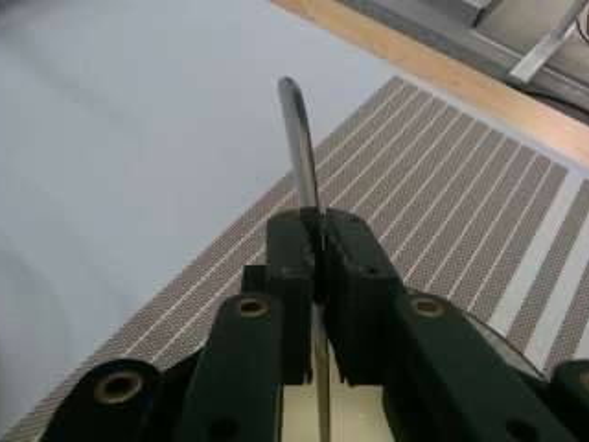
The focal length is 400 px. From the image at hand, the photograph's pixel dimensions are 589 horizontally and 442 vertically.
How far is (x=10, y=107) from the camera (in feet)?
0.915

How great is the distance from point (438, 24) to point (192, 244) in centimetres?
162.2

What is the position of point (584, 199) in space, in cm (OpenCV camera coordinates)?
(20.5, -1.5, 29.1)

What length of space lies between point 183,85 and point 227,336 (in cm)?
28.5

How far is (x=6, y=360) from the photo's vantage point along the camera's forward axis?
0.629 ft

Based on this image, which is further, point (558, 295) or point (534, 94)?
point (534, 94)

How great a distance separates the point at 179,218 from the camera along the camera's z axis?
0.246m

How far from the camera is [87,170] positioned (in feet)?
0.845

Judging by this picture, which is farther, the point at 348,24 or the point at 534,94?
the point at 534,94

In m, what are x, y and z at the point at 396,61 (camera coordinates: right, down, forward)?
(0.097, -0.152, 0.384)

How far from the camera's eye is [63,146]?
0.872 feet

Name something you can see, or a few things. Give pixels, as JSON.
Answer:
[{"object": "thin metal utensil handle", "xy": [299, 139]}]

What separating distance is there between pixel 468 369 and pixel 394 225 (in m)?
0.207

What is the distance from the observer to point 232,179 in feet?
0.873

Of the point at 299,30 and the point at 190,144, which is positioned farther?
the point at 299,30

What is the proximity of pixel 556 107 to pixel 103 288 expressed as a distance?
5.124ft

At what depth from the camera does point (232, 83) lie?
316mm

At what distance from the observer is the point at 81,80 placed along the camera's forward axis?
301mm
